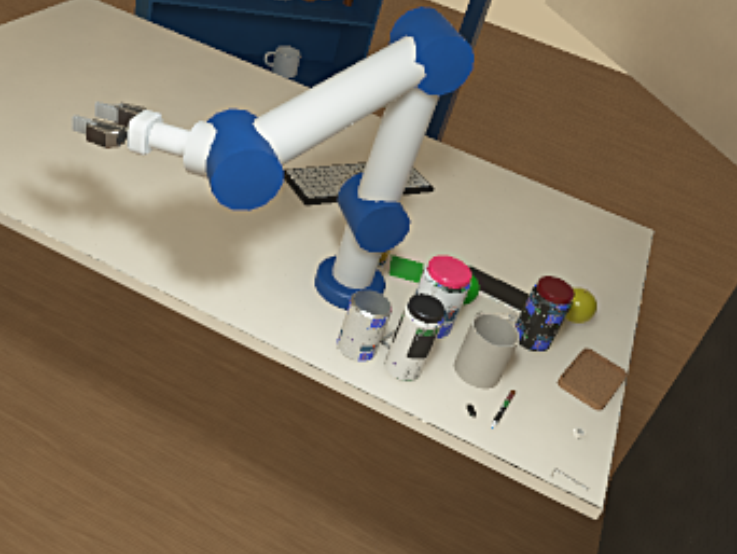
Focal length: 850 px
Prompt: What is the distance between the camera and the point at 330,408? I need it in m.
Response: Approx. 2.56 m.

Prompt: Is the can at 365,326 at less than 2 m from the camera? (yes/no)
Response: Yes.

Prompt: Compute the depth of the mug at 483,356 in camera coordinates. I need it in m.
Response: Approx. 1.51 m.

Prompt: Pick the nearer of the point at 507,548 and the jar at 414,337.
Response: The jar at 414,337.

Prompt: Estimate how far from the lens the point at 425,348 is. I need it in m.
Response: Approx. 1.46 m.

Prompt: The point at 388,160 vs the point at 404,259, which is nearer the lens?
Response: The point at 388,160.

Prompt: What's the distance between the point at 550,326 and the can at 365,326? I need it in m.
Response: Approx. 0.39 m.

